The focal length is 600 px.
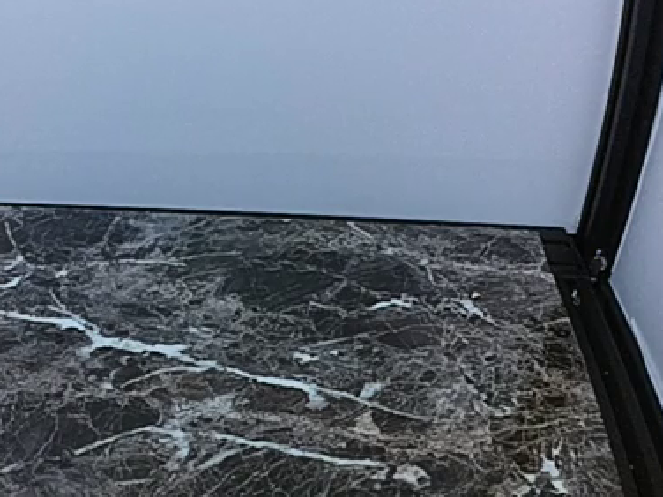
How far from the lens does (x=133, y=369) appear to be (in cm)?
31.2

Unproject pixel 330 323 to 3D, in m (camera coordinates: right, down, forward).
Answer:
(0.000, 0.044, 0.352)

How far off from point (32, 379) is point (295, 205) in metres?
0.25

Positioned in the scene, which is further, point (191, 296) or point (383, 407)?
point (191, 296)

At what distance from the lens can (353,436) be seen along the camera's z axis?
0.928ft

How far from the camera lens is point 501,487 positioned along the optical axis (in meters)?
0.26

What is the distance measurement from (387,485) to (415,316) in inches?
4.79

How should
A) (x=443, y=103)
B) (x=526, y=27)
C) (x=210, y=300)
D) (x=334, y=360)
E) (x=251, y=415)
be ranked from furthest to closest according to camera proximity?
(x=443, y=103), (x=526, y=27), (x=210, y=300), (x=334, y=360), (x=251, y=415)

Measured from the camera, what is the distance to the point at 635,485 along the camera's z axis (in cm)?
25.6

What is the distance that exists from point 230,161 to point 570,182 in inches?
10.75

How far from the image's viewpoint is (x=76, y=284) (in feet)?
1.22

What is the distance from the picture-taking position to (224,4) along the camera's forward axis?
39.8 centimetres

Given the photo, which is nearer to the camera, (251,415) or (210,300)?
(251,415)

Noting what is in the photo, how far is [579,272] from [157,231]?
1.026 feet

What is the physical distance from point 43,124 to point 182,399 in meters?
0.29

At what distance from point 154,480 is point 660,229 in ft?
1.22

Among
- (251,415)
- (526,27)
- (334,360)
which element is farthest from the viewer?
(526,27)

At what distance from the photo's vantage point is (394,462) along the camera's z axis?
27.0 cm

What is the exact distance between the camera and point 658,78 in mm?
387

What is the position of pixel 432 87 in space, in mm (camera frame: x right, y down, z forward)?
(75, -117, 427)

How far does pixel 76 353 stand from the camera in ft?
1.05

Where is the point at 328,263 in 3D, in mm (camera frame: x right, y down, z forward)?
(-2, 10, 400)
